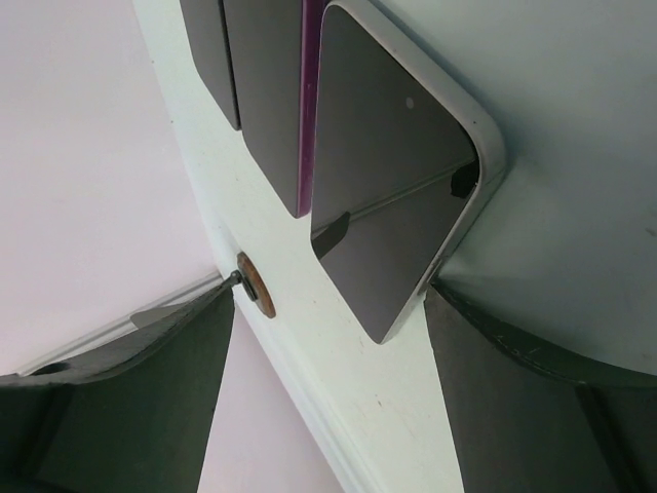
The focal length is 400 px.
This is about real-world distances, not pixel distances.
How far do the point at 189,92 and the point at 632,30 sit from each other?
35.6cm

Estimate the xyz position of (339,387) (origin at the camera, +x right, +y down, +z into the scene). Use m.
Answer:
(0.005, 0.124, 0.361)

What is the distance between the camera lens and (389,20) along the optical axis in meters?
0.104

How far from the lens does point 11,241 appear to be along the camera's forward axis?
21.50 inches

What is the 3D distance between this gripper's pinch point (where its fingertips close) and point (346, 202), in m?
0.037

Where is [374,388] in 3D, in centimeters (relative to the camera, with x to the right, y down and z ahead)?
(2.7, 9.3, 26.7)

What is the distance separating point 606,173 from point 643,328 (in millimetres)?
34

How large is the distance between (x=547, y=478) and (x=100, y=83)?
53.3 centimetres

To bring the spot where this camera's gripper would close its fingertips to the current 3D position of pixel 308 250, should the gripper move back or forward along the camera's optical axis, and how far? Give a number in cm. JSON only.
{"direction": "forward", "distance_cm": 10.6}

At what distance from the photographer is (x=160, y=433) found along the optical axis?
0.290 ft

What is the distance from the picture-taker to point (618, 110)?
6.8 cm

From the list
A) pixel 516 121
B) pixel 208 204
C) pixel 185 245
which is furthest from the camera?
pixel 185 245

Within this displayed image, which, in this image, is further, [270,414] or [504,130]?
[270,414]

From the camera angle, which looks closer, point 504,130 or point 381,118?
point 504,130

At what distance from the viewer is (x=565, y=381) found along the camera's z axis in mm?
64

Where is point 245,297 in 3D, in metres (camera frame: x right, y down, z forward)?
(-0.150, 0.082, 0.689)

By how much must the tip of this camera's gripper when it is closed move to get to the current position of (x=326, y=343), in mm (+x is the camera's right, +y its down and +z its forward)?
(-4, 60, 178)

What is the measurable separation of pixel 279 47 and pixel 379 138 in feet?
0.193

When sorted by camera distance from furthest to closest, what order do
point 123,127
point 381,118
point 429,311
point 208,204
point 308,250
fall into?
1. point 208,204
2. point 123,127
3. point 308,250
4. point 429,311
5. point 381,118

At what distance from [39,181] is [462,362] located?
1.877ft

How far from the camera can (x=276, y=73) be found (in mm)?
158

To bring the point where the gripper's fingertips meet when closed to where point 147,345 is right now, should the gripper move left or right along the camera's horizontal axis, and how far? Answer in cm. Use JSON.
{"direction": "left", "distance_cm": 4.1}

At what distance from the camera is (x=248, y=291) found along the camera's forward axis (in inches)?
19.58

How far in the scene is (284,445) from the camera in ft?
2.651

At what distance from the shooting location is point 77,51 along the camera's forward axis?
1.343 ft

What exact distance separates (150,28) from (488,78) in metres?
0.394
